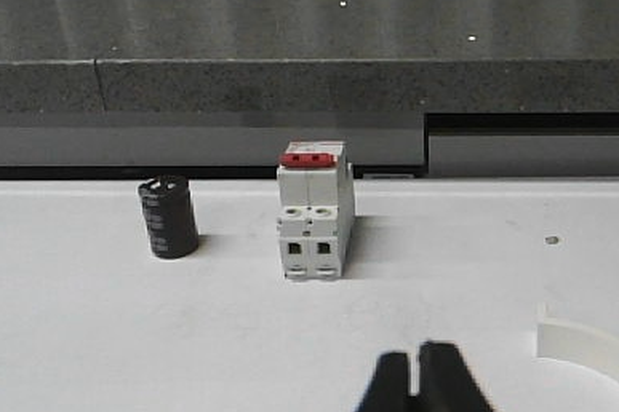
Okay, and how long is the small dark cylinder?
2.1 inches.
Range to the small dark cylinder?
19.0 inches.
